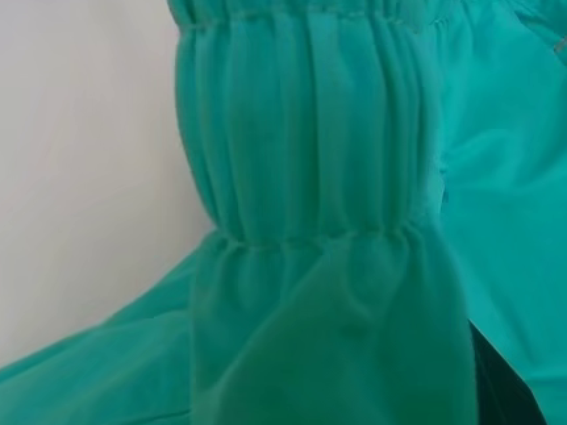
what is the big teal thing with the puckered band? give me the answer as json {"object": "piece of fabric, likely a garment with a gathered elastic band"}
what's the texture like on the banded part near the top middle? it's gathered into soft vertical folds between two stitched horizontal lines.
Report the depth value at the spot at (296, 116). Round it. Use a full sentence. The range from the camera to the spot at (296, 116) is 7 cm.
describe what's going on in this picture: it's a close-up of teal green fabric, with a gathered, stitched band held up close to the camera. more of the same colored cloth is spread out behind it on a plain, pale surface. a bit of something dark pokes in at the bottom right.
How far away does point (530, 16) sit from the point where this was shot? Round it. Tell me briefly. The camera is separated from point (530, 16) by 15 cm.
